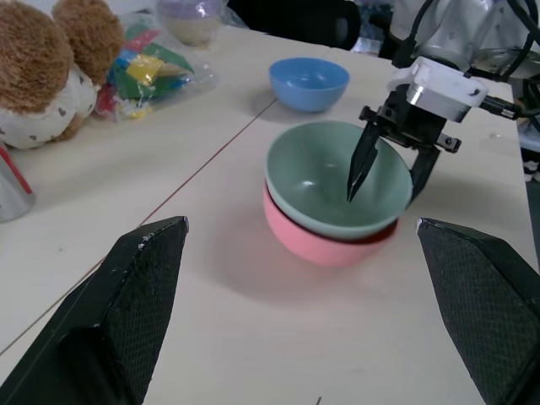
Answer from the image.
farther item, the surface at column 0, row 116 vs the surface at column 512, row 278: surface at column 0, row 116
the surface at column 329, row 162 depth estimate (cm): 33.7
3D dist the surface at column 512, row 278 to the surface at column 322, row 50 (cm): 75.6
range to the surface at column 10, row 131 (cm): 36.6
